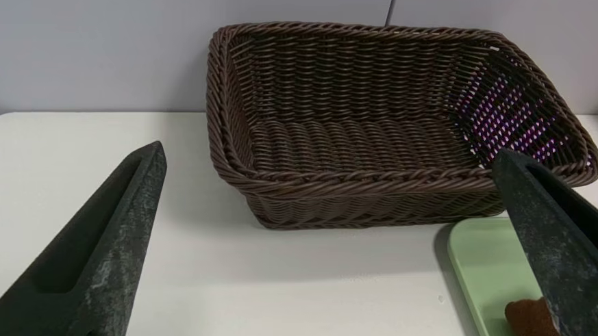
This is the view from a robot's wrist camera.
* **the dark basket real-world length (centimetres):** 29.8
